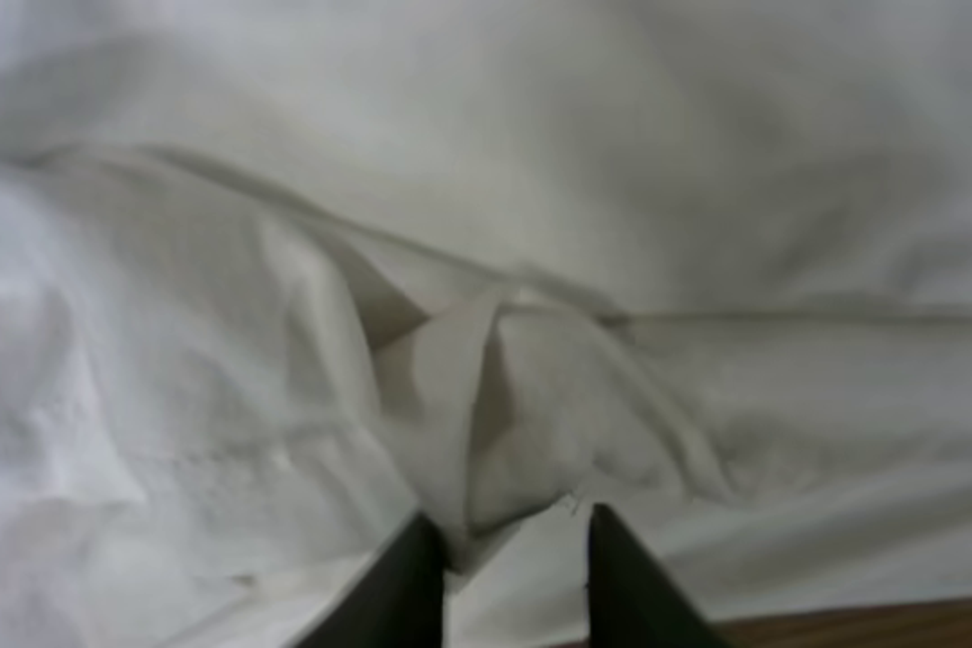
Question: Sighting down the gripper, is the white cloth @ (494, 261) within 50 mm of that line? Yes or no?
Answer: yes

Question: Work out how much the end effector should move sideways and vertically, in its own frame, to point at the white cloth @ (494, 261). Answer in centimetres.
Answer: 0.5 cm to the left, 3.1 cm up

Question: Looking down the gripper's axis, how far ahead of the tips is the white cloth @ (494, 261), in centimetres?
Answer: approximately 4.2 cm

